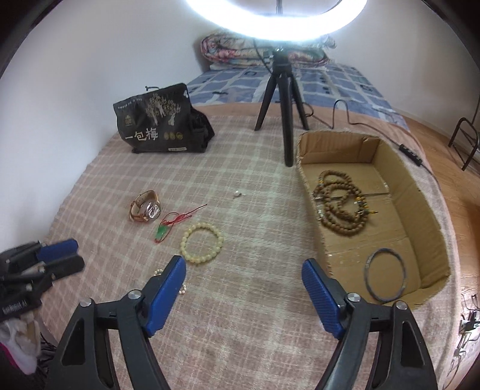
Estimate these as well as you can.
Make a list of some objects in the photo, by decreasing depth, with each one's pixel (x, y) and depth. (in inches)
1. black snack bag: [165, 119]; 12.6 in
2. wristwatch: [146, 208]; 10.4 in
3. green pendant: [163, 229]; 10.3 in
4. black tripod: [282, 75]; 9.2 in
5. brown wooden bead necklace: [333, 216]; 9.1 in
6. white pearl bracelet: [198, 259]; 8.8 in

